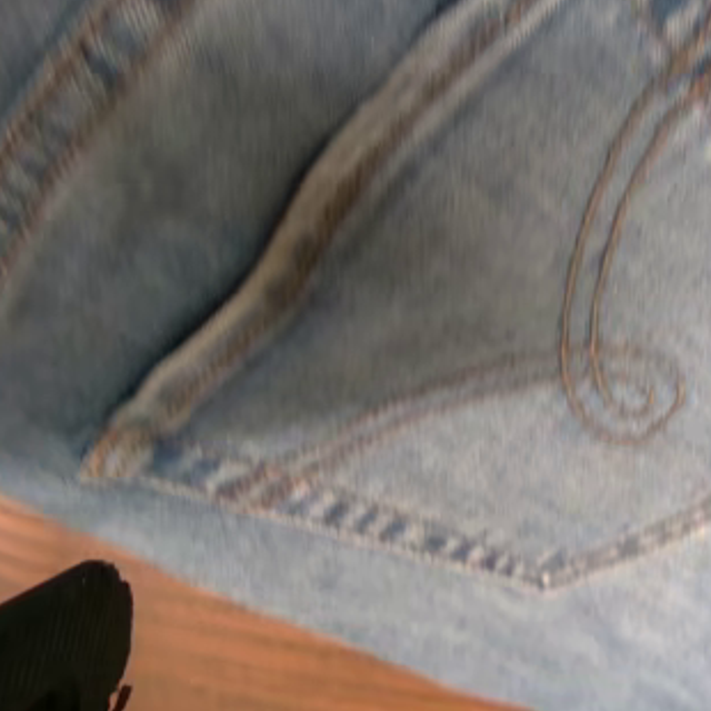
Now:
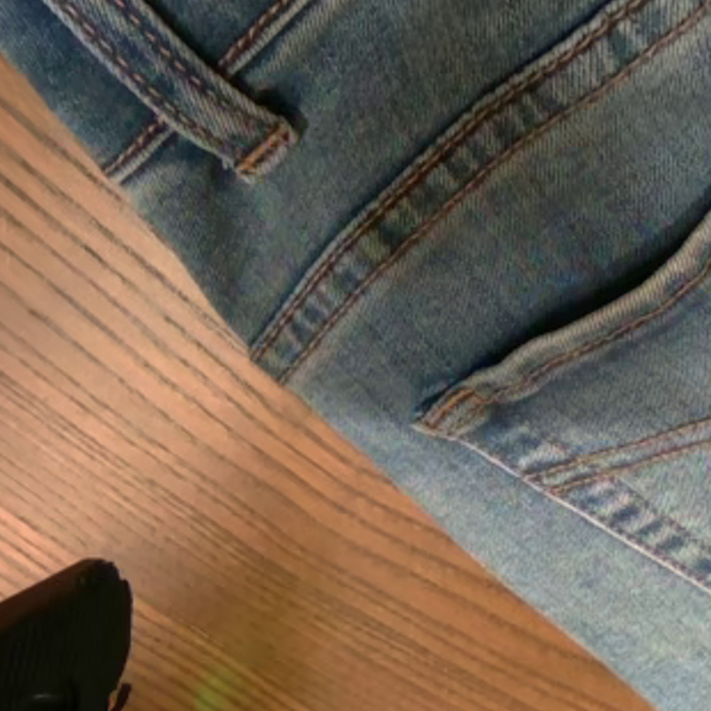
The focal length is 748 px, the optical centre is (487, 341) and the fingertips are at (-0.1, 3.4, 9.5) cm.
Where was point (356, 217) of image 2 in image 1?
out of view
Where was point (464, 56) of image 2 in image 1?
out of view
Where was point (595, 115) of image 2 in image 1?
[117, 136]
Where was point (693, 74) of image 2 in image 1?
[203, 79]
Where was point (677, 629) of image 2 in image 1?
[432, 607]
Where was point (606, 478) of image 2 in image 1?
[303, 481]
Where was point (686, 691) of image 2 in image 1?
[462, 662]
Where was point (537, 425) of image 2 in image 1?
[210, 446]
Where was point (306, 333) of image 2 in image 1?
out of view
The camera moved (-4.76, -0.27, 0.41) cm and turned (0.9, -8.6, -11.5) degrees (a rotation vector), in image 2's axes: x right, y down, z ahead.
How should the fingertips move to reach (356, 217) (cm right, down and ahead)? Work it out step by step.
In image 1: out of view, so can't triangulate
Depth by eye ≈ 13.0 cm
Right of the camera = (x - centre x) · depth / focal length = (356 - 487) · 13.0 / 748 = -2.3 cm
Down from the camera = (y - centre y) · depth / focal length = (217 - 341) · 13.0 / 748 = -2.2 cm
Offset = (right, down, depth) - fingertips = (-2.3, -2.2, 13.0) - (-0.1, 3.4, 9.5) = (-2.2, -5.6, 3.5) cm
Between the fingers? no
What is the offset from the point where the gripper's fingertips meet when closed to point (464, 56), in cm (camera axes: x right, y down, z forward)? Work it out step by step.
In image 1: out of view, so can't triangulate
Depth by eye ≈ 11.7 cm
Right of the camera = (x - centre x) · depth / focal length = (464 - 487) · 11.7 / 748 = -0.4 cm
Down from the camera = (y - centre y) · depth / focal length = (56 - 341) · 11.7 / 748 = -4.5 cm
Offset = (right, down, depth) - fingertips = (-0.4, -4.5, 11.7) - (-0.1, 3.4, 9.5) = (-0.3, -7.9, 2.2) cm
Between the fingers? no
